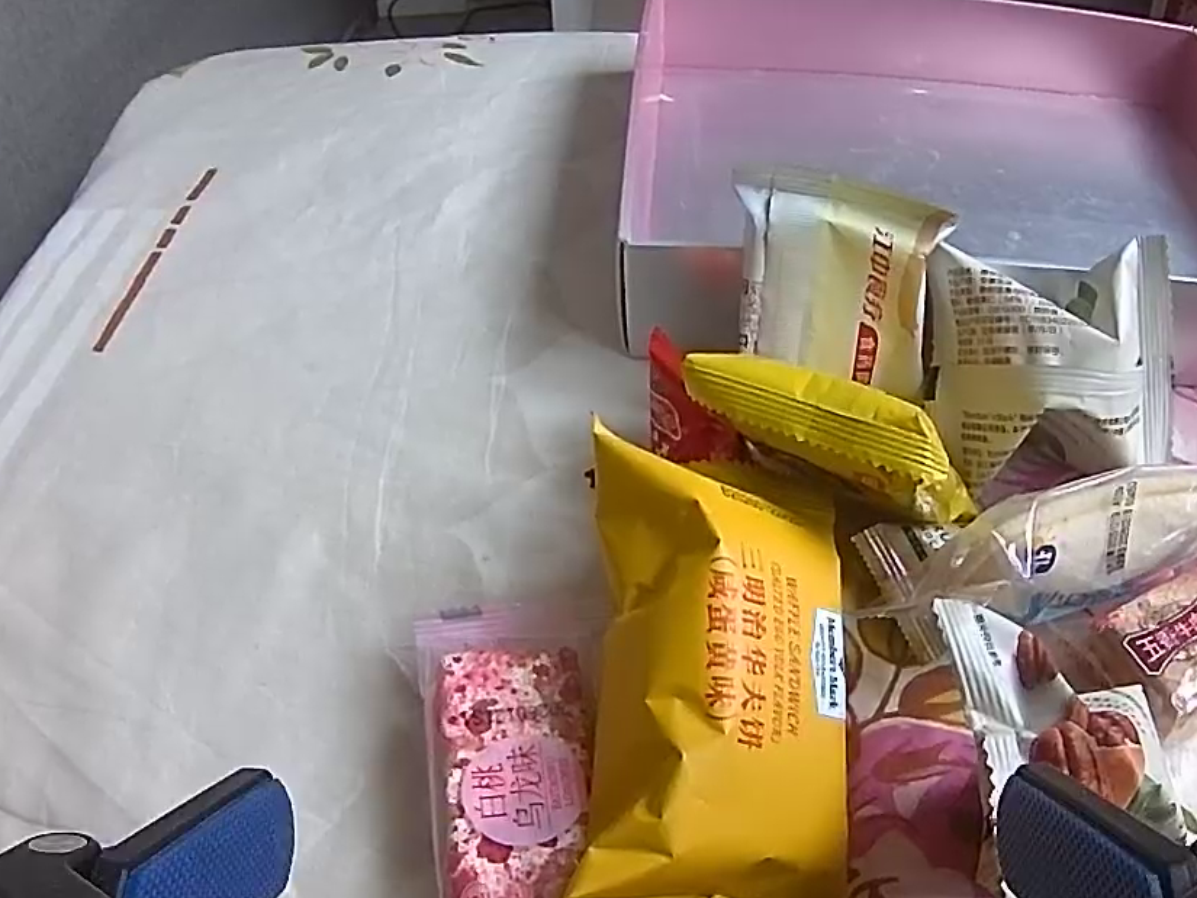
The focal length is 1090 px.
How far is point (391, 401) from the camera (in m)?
0.332
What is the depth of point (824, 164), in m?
0.406
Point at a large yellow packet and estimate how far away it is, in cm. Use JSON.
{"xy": [717, 824], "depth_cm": 20.1}
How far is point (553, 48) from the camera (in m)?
0.470
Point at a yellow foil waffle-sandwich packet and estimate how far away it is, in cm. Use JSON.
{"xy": [853, 431], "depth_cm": 23.1}
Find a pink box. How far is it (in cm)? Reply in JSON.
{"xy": [1071, 129], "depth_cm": 42.7}
